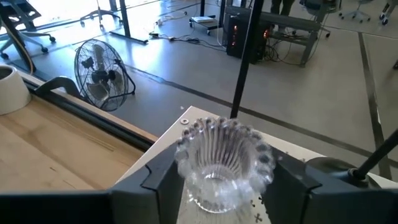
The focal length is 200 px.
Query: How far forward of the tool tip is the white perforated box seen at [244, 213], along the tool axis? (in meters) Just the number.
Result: 0.016
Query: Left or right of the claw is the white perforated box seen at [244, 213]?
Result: right
